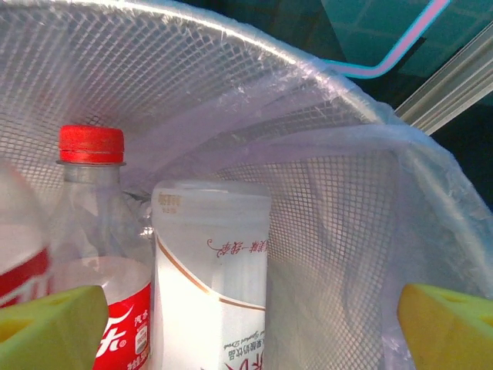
<question>In a mirrored, selfie-style preview of this shot, which way from the red-capped bottle near (96,232) is the white-labelled bottle near (212,278): right or left?</question>
<answer>left</answer>
<question>With the camera turned upside down around its lens axis, which side of the white-labelled bottle near (212,278) would the red-capped bottle near (96,232) be on, left or right?</question>
<answer>right</answer>
<question>Where would the bin near (347,193) land, bottom or top, once the image is given a quarter-turn clockwise?</question>
<answer>bottom</answer>
